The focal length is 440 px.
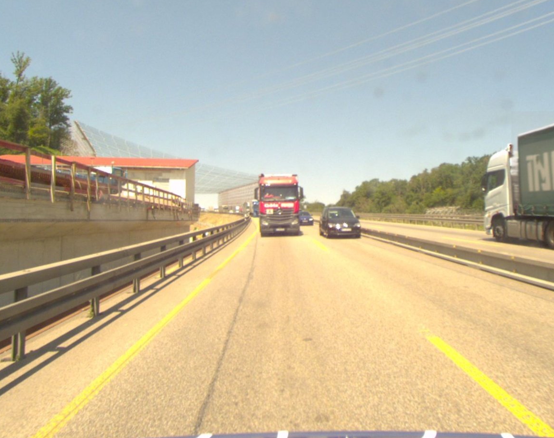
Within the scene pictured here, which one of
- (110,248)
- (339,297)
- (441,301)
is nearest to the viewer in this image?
(441,301)

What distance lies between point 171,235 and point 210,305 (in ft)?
119

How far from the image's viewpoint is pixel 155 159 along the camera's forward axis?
5759 cm

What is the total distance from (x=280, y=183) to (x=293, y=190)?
2.37 m

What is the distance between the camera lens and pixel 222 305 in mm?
7967

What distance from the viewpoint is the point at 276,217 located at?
26230mm

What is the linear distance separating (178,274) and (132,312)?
4465 millimetres

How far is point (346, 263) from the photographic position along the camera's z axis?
13405mm

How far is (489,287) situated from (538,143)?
27.7 ft

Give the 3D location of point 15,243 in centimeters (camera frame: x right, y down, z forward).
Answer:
(-929, 87, 1569)

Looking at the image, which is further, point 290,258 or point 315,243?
point 315,243

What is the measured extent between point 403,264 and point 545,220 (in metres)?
7.40

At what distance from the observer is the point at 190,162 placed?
55256 mm

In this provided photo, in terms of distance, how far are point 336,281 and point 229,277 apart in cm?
278

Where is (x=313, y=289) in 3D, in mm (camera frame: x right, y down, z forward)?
(792, 1495, 9323)

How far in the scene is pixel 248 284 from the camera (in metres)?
10.0

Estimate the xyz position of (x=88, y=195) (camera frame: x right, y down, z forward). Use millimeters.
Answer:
(-8058, -998, 18824)

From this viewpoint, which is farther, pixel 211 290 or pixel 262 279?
pixel 262 279

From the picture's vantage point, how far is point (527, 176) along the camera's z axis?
611 inches

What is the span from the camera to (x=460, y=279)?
9.94 metres

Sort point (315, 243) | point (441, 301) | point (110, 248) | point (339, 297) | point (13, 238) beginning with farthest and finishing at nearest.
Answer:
point (110, 248), point (315, 243), point (13, 238), point (339, 297), point (441, 301)

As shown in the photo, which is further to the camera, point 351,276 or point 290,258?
point 290,258

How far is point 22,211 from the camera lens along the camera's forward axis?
14.1 metres
